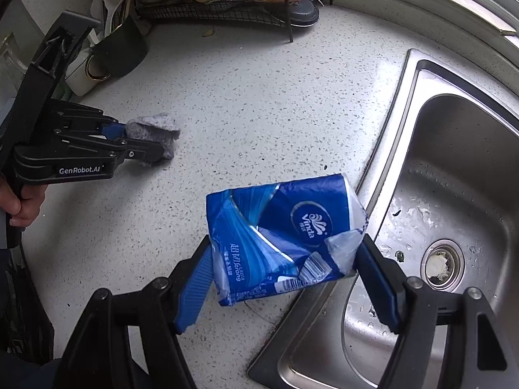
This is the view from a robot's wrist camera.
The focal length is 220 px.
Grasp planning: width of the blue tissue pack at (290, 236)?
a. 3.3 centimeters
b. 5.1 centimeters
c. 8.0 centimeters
b. 5.1 centimeters
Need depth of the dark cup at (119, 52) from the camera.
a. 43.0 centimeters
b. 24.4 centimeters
b. 24.4 centimeters
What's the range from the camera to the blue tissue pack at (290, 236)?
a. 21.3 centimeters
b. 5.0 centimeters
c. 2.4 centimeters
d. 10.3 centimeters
d. 10.3 centimeters
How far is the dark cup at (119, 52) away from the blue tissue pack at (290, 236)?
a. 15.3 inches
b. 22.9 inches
a. 15.3 inches
